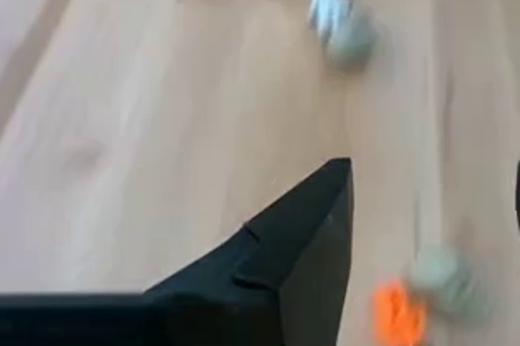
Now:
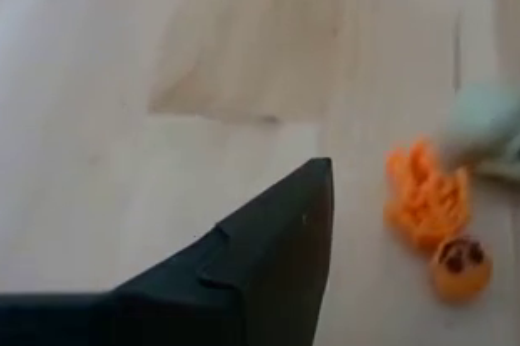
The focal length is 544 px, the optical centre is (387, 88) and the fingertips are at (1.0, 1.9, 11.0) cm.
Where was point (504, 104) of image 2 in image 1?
[447, 267]
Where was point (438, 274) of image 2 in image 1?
out of view
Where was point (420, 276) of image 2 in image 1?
out of view
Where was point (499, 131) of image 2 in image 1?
[444, 285]
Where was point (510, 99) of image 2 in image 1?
[451, 264]
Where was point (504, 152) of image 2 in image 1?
[446, 297]
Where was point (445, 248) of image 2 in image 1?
out of view
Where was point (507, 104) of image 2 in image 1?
[449, 267]
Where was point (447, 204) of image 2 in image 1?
[411, 329]
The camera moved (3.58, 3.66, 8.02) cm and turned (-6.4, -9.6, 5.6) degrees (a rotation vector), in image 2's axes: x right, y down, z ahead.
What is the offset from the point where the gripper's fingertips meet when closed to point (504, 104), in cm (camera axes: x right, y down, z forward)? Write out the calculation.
Match in image 1: (447, 267)
Lens distortion: small
Corrected for the turn = (447, 267) rotated by (6.4, 9.6, -5.6) degrees = (553, 196)
Shift in y = 196 - 104 = 92 px
Pixels from centre = 196 - 88 = 108 px
Depth = (focal length * move down - pixels from centre * move ahead) / shift = (544 * 3.66 - 108 * 8.02) / 92 = (1991.04 - 866.16) / 92 = 1124.88 / 92 = 12.2 cm
Right of the camera = (x - centre x) * depth / focal length = (504 - 387) * 12.2 / 544 = 2.6 cm
Down from the camera = (y - centre y) * depth / focal length = (104 - 88) * 12.2 / 544 = 0.4 cm
Offset = (right, down, depth) - fingertips = (2.6, 0.4, 12.2) - (1.0, 1.9, 11.0) = (1.6, -1.5, 1.2) cm
Between the fingers? no
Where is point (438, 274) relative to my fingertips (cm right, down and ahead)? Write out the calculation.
Match in image 1: out of view, so can't triangulate
Estimated depth: about 11.0 cm
Right of the camera = (x - centre x) * depth / focal length = (438 - 387) * 11.0 / 544 = 1.0 cm
Down from the camera = (y - centre y) * depth / focal length = (274 - 88) * 11.0 / 544 = 3.8 cm
Offset = (right, down, depth) - fingertips = (1.0, 3.8, 11.0) - (1.0, 1.9, 11.0) = (0.0, 1.9, 0.0) cm
Between the fingers? maybe
